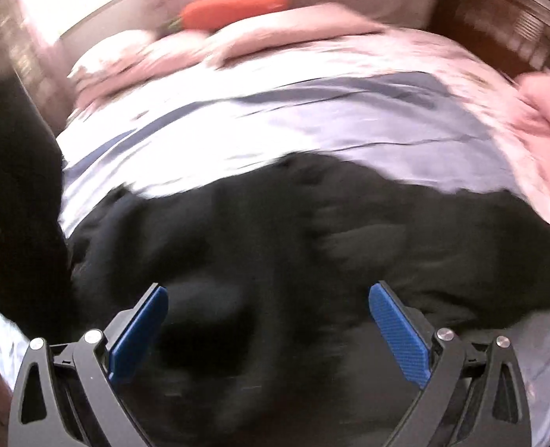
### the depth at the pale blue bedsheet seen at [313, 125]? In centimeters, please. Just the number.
42.8

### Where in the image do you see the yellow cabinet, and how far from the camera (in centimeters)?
no yellow cabinet visible

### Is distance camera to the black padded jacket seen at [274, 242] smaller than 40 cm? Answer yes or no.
yes

